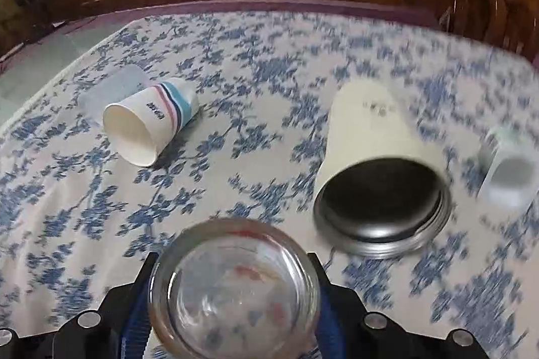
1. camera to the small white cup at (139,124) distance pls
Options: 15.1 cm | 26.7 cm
26.7 cm
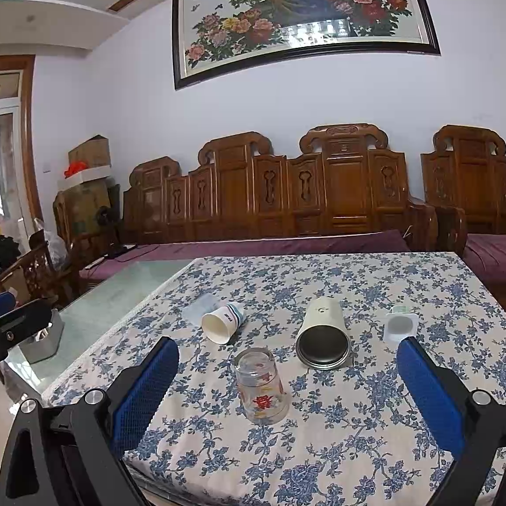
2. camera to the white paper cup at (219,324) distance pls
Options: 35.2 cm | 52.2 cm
52.2 cm
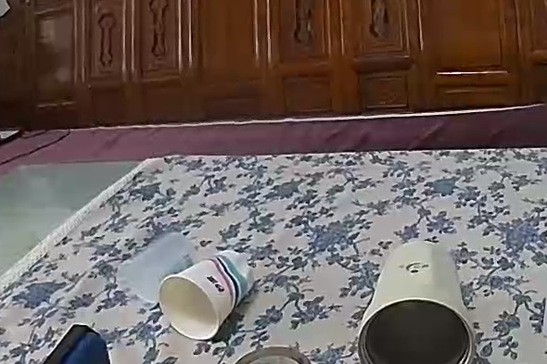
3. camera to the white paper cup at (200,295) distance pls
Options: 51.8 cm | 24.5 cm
51.8 cm
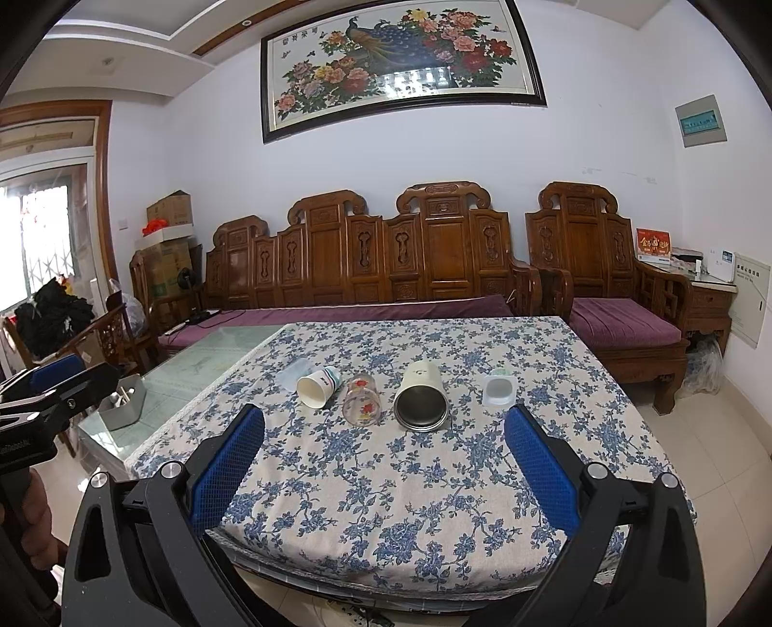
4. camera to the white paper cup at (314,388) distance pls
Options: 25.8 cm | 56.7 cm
56.7 cm
